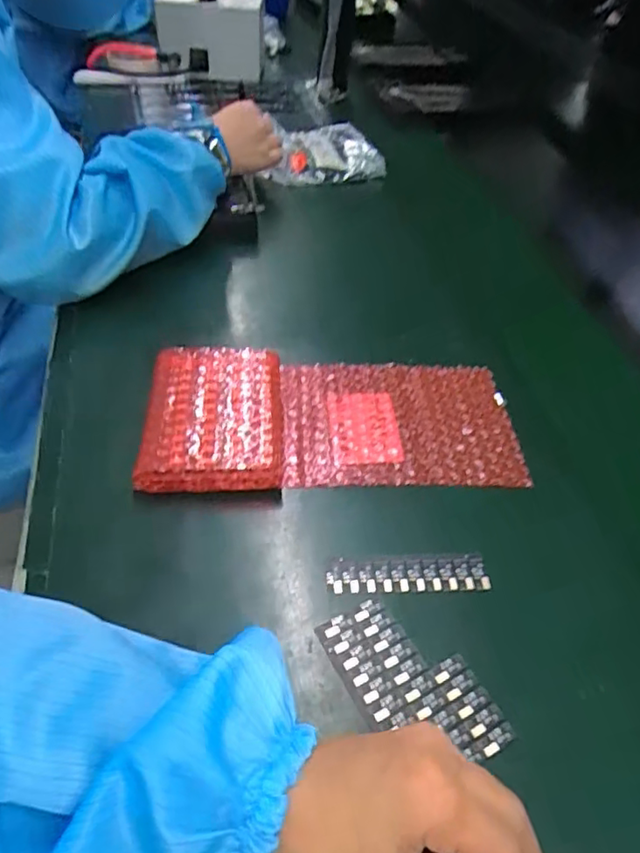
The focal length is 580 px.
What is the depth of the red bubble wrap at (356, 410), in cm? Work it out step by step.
Opposite edges: (144, 423), (512, 423)
Physical size ≈ 27.6 cm
Size in pixels = 512 - 144 = 368 px
Depth = focal length * physical size / size in pixels = 580 * 27.6 / 368 = 43.5 cm
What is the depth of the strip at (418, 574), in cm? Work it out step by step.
Opposite edges: (325, 577), (486, 572)
Physical size ≈ 10.0 cm
Size in pixels = sqrt((486 - 325)^2 + (577 - 572)^2) = 161 px
Depth = focal length * physical size / size in pixels = 580 * 10.0 / 161 = 36.0 cm
